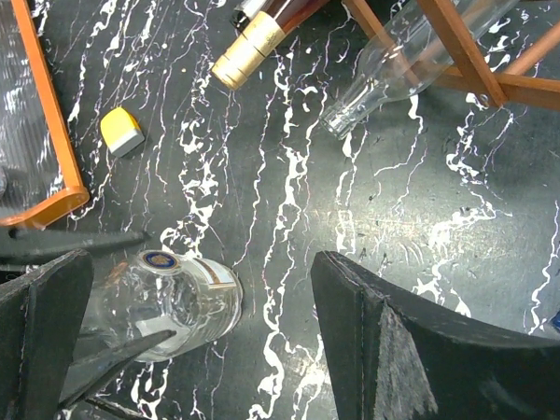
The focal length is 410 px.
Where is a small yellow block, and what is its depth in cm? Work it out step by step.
Position in the image: (122, 136)
Edges: (110, 112), (131, 150)
Span in pixels = √((131 - 110)² + (150 - 112)²) = 43 px
Actual span ≈ 5.5 cm
Depth = focal length × actual span / span in pixels = 410 × 5.5 / 43 = 52.4 cm
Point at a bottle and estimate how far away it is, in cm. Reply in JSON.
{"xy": [399, 67], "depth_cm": 33.3}
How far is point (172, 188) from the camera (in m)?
0.489
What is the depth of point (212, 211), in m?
0.466
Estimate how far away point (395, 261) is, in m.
0.392
